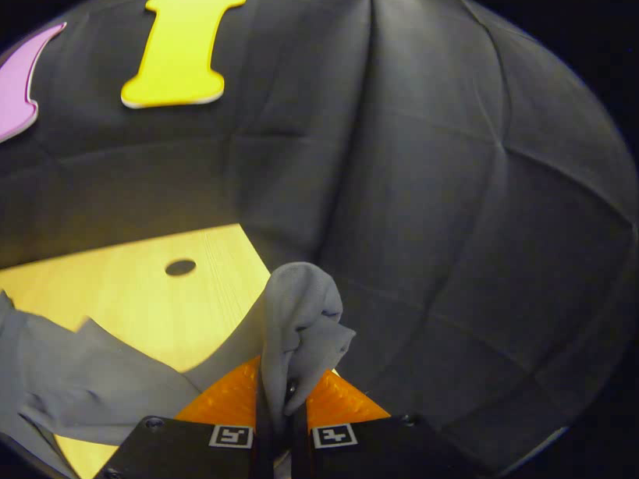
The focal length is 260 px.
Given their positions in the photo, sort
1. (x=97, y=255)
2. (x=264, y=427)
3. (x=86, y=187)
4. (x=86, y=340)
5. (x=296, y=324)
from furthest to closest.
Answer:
1. (x=97, y=255)
2. (x=86, y=187)
3. (x=86, y=340)
4. (x=296, y=324)
5. (x=264, y=427)

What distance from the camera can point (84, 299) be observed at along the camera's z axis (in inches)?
9.25

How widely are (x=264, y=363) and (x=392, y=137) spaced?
371 millimetres

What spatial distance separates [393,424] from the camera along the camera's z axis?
64 mm

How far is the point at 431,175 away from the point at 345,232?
0.19 m

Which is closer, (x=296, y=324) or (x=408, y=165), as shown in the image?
(x=296, y=324)

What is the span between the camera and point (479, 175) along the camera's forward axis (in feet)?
0.97

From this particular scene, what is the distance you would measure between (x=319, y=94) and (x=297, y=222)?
28.0cm

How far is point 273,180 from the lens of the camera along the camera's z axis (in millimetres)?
454

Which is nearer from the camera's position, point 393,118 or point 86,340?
point 86,340

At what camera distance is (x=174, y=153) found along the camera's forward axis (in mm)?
332

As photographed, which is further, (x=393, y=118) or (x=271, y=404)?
(x=393, y=118)

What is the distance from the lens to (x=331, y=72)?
335 mm

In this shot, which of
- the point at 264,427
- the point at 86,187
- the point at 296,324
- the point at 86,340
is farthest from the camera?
the point at 86,187

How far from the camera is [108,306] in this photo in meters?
0.24

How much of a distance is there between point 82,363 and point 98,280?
18.9 centimetres

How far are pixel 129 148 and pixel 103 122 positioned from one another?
7.1 cm

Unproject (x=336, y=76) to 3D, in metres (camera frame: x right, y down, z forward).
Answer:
(0.045, -0.310, 0.340)

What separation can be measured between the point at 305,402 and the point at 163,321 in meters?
0.23

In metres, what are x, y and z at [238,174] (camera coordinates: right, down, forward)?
(-0.141, -0.135, 0.420)

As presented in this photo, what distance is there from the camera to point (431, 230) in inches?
14.00

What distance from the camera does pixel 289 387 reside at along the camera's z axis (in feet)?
0.33

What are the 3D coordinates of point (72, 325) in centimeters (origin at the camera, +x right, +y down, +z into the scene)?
(-31.6, 12.6, 18.5)
